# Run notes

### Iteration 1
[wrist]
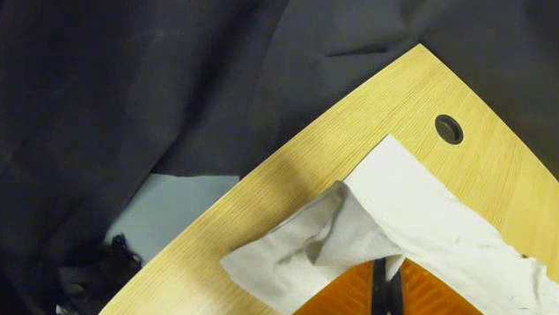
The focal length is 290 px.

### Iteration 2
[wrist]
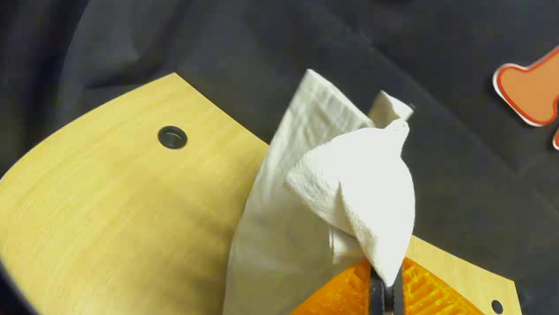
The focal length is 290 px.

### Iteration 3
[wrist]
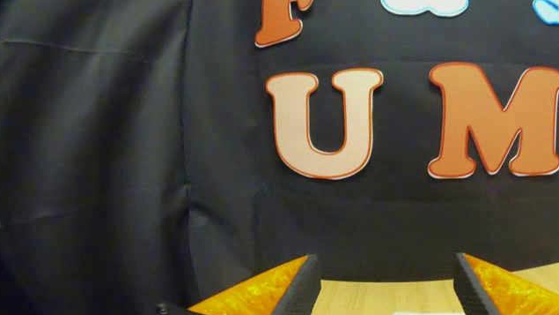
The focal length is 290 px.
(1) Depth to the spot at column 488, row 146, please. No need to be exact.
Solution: 42 cm
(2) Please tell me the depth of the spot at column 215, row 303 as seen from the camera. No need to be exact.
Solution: 11 cm
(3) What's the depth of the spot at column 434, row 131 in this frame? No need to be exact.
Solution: 48 cm
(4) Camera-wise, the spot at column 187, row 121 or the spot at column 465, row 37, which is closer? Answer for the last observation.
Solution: The spot at column 465, row 37
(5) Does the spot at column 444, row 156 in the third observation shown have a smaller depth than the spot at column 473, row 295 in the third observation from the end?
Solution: No
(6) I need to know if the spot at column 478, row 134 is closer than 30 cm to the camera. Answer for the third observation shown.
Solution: No
